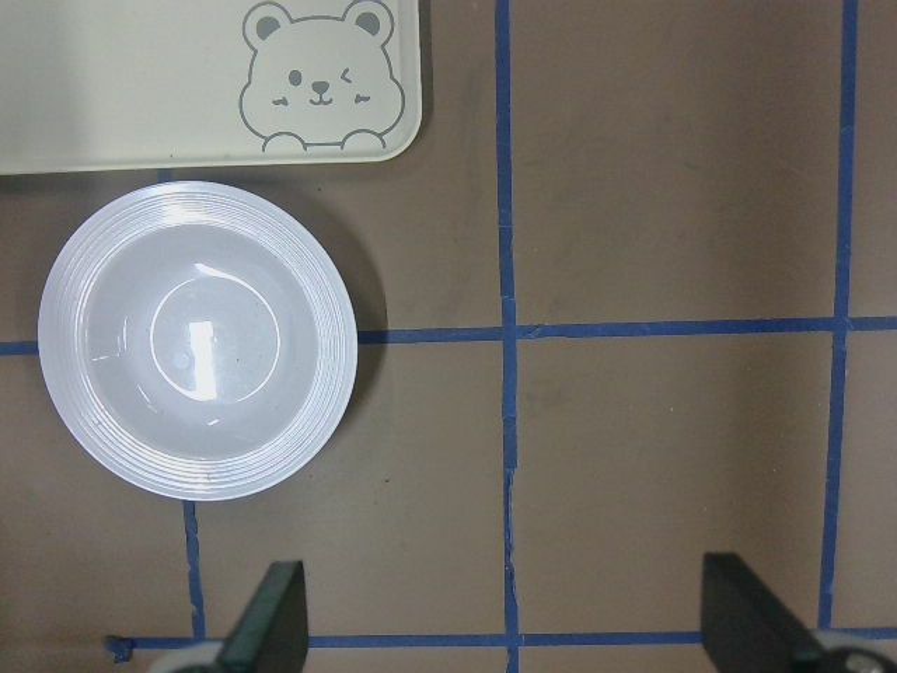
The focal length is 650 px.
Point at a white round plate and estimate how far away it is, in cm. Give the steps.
Position in the image: (198, 337)
Opposite edges: (39, 341), (356, 341)
Size in the image = 356 - 39 = 317 px
True size ≈ 22.0 cm
Distance = focal length · true size / size in the image = 650 · 22.0 / 317 = 45.1 cm
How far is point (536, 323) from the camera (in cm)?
47.1
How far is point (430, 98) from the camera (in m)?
0.453
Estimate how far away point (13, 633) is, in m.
0.512
